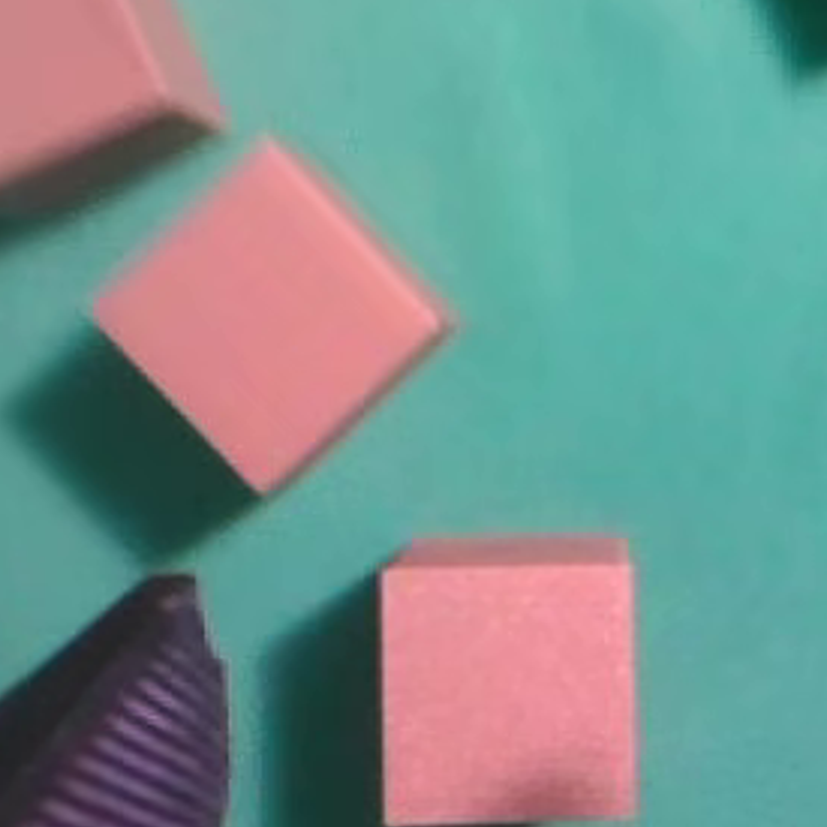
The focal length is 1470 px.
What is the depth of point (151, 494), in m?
0.205
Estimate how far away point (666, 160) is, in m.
0.206
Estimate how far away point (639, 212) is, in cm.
20.6
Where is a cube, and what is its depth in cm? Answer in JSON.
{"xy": [506, 630], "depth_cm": 17.6}
